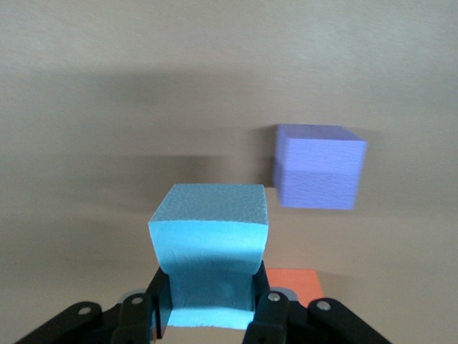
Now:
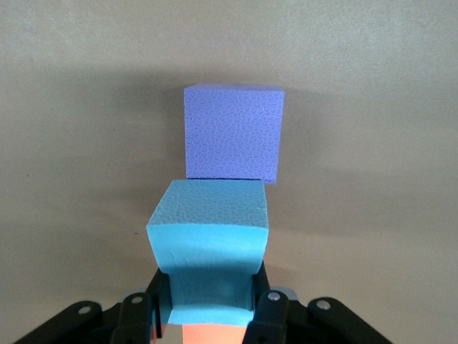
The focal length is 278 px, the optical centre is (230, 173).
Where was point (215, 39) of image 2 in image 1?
[293, 93]
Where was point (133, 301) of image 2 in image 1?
on the gripper
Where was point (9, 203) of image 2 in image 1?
[101, 228]
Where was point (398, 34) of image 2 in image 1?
[441, 87]
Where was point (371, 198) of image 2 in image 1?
[414, 214]
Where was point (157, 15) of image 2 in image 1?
[246, 75]
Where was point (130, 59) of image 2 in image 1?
[220, 109]
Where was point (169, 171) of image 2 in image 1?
hidden
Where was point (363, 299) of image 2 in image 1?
[406, 297]
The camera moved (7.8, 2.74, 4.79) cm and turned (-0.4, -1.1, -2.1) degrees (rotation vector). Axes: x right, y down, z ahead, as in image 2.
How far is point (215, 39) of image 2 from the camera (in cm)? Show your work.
In image 1: (293, 93)
Lens distortion: small
With the camera's turn undone = (293, 93) rotated by (0.4, 1.1, 2.1) degrees = (302, 93)
Parallax in x = 302 − 215 = 87 px
Pixels from centre = 302 − 230 = 72 px
Depth = (focal length × move right − pixels from centre × move ahead) / parallax = (278 × 7.8 − 72 × 4.79) / 87 = (2168.4 − 344.88) / 87 = 1823.52 / 87 = 21.0 cm
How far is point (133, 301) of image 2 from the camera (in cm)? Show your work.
In image 1: it moves with the camera, so can't triangulate
Depth ≈ 11.4 cm
